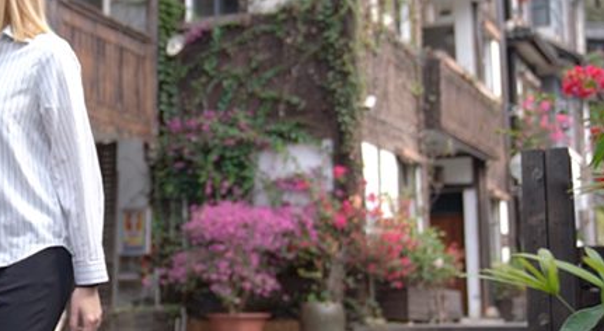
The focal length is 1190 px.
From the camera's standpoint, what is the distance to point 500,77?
23578 millimetres

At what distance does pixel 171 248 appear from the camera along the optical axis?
14.9m

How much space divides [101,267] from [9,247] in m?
0.21

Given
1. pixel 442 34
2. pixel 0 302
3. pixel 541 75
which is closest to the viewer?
pixel 0 302

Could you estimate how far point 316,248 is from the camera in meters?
13.8

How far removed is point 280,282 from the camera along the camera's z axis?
1417cm

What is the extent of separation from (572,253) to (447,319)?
40.6 ft

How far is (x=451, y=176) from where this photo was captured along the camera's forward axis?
2049 centimetres

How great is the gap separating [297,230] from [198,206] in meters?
1.57

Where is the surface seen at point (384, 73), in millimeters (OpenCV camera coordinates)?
(1078, -1216, 15924)

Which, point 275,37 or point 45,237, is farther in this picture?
point 275,37

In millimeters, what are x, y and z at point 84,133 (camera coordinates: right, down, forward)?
(-505, -73, 2734)

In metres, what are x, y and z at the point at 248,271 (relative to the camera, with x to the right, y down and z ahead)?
(-0.60, 1.19, 13.47)

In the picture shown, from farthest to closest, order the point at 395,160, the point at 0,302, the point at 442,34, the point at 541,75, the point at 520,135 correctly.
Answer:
1. the point at 541,75
2. the point at 442,34
3. the point at 395,160
4. the point at 520,135
5. the point at 0,302

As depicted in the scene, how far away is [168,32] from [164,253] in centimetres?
288

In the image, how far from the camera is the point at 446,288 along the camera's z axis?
16.8 meters

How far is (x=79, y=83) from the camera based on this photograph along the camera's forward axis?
2.82m

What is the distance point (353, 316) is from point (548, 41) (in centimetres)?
1358

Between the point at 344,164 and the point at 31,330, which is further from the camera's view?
the point at 344,164

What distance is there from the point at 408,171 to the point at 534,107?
2.68 m

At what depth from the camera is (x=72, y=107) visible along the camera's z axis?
273 cm

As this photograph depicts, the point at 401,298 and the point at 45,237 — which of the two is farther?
the point at 401,298

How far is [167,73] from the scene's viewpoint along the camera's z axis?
1530 centimetres
